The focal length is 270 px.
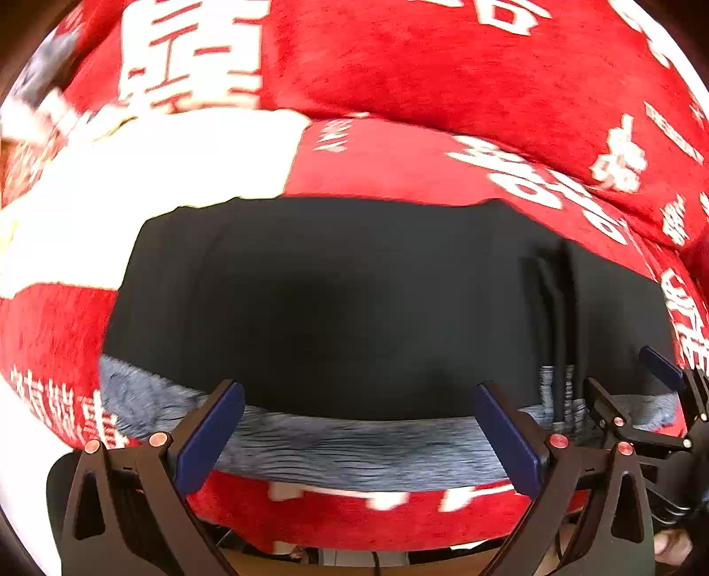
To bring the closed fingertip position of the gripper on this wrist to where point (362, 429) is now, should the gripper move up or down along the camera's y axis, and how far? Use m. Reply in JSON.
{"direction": "down", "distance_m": 0.031}

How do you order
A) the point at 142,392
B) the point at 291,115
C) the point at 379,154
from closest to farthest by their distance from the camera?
the point at 142,392 → the point at 379,154 → the point at 291,115

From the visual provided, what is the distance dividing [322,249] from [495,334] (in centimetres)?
12.6

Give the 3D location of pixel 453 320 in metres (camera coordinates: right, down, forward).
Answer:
(0.060, 0.011, 0.164)

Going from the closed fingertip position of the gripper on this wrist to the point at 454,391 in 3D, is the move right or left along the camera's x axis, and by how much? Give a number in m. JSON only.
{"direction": "right", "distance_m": 0.057}

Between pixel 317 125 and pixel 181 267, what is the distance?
307 millimetres

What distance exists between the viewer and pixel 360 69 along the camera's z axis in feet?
0.94

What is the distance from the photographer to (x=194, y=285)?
15.3 cm

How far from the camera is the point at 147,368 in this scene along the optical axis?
5.08 inches

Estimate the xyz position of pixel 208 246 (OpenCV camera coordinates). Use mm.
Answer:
(-100, -39, 164)

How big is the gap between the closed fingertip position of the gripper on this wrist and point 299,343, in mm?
37

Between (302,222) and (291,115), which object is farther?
(291,115)

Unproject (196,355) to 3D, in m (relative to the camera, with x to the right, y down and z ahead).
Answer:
(-0.092, 0.029, 0.136)

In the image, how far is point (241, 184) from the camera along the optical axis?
239 millimetres

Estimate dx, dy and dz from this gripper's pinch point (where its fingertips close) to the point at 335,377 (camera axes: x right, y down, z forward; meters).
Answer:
(-0.011, 0.004, 0.011)

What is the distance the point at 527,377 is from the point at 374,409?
4.22 inches

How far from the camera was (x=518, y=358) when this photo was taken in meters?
0.16

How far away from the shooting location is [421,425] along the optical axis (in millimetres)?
137

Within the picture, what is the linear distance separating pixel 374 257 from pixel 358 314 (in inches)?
1.62

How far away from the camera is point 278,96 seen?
327 mm

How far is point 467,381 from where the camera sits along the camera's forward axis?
0.489 ft

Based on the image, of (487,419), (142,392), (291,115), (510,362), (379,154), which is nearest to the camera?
(487,419)

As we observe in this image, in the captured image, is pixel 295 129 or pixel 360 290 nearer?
pixel 360 290

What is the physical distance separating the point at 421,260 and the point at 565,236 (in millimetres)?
238

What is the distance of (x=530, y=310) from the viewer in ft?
0.57

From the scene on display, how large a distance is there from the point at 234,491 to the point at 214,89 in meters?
0.52

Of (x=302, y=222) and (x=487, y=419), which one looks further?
(x=302, y=222)
